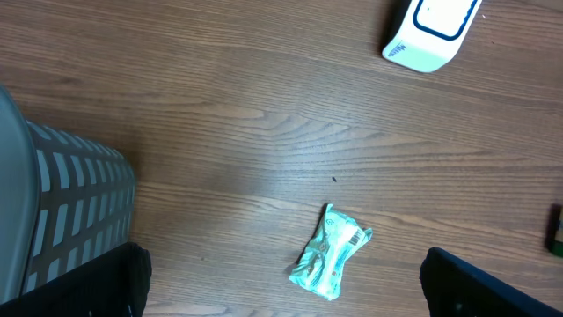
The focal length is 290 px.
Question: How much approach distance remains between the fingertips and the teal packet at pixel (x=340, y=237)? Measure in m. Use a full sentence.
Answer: Depth-wise, along the approach, the teal packet at pixel (x=340, y=237) lies in front of the fingers by 0.238m.

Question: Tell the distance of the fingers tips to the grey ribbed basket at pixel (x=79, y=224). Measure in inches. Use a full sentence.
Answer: The gap between the jaw tips and the grey ribbed basket at pixel (x=79, y=224) is about 7.7in.

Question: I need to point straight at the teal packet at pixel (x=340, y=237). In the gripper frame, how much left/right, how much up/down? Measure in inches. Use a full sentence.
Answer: To center the teal packet at pixel (x=340, y=237) on the tool axis, the gripper moves 3.1in to the right and 7.8in down.

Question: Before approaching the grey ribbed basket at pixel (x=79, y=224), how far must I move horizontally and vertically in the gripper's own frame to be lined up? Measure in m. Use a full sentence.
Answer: To center the grey ribbed basket at pixel (x=79, y=224) on the tool axis, the gripper moves 0.154m to the left and 0.066m down.

